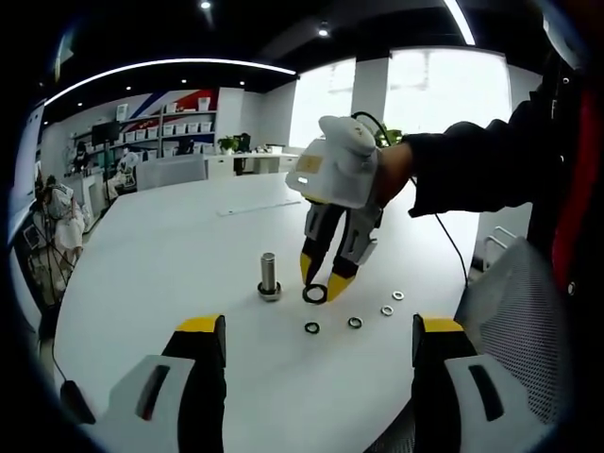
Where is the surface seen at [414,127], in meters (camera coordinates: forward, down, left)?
(2.075, -1.321, -1.315)

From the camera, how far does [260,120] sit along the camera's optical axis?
499.5 centimetres

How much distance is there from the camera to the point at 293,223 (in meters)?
0.521

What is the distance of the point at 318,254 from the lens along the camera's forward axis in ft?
0.813

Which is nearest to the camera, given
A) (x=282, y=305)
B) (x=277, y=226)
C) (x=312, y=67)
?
(x=282, y=305)

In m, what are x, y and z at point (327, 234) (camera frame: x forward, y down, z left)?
(0.241, 0.005, -0.018)

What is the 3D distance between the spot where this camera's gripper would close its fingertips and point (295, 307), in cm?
14.7

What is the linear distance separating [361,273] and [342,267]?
14.2 cm

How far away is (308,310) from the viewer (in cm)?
25.2

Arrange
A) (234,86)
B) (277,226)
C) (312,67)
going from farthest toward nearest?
1. (234,86)
2. (312,67)
3. (277,226)

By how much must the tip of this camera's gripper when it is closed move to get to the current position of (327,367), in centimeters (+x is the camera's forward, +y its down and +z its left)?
(5.8, 8.5, -1.2)

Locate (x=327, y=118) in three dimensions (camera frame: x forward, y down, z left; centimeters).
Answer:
(14.0, -8.9, -1.2)

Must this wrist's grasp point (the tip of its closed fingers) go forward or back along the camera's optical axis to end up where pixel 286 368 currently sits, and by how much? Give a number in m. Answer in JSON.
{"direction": "forward", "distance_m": 0.052}

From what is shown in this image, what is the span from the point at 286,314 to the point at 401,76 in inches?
120.75

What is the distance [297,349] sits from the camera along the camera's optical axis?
192 millimetres

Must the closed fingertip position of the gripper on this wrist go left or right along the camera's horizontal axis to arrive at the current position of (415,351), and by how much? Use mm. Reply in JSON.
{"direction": "right", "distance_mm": 52}

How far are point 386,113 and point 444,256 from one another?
2.636 meters

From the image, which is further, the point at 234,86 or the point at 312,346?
the point at 234,86

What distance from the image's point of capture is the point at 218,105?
407.6 cm

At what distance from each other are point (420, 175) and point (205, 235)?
16.88 inches

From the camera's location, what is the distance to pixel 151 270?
0.263m

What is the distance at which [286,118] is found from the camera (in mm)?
4128

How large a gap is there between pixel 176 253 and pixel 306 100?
4.230 meters

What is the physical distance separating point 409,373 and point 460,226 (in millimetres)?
748

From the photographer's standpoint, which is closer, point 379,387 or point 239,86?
point 379,387

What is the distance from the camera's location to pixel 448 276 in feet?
1.136
